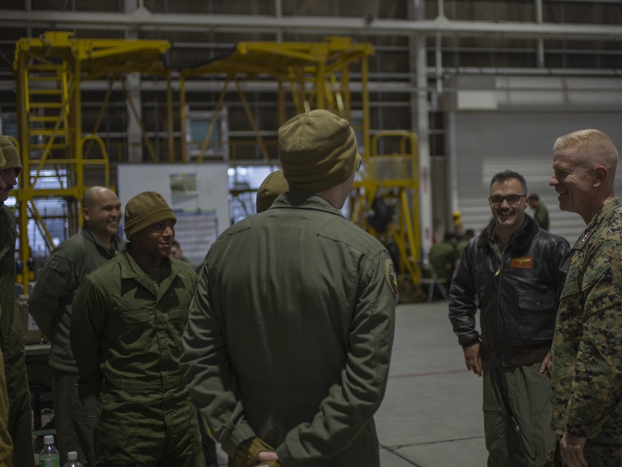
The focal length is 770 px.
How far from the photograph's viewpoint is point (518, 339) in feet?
14.2

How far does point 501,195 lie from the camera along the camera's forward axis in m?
4.63

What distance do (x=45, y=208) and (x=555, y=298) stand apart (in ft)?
58.3

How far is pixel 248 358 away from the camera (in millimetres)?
2502

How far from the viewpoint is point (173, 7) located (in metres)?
21.2

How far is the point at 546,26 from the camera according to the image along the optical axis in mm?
22870

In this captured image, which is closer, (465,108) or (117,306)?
(117,306)

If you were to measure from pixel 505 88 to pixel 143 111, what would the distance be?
412 inches

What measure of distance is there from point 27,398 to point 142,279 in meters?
0.88

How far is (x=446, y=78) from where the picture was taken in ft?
74.6

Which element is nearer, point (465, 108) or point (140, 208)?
point (140, 208)

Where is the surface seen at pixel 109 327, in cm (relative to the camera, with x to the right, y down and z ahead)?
(-109, 51, 419)

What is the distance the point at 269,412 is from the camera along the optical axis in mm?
2464

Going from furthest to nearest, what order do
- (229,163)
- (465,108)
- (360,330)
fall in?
(465,108), (229,163), (360,330)

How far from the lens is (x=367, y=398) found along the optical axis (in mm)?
2287

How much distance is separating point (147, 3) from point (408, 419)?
664 inches

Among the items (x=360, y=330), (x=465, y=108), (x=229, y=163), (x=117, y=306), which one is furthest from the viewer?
(x=465, y=108)

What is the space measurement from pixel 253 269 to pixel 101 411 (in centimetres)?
208

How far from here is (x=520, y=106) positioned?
22.9 meters

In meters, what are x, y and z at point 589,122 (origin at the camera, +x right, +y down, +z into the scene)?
(8.62, -3.45, 23.75)

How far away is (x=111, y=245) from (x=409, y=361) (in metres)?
5.50

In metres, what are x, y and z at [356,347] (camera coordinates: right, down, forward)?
(0.14, 0.34, 2.32)

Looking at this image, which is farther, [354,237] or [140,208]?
[140,208]
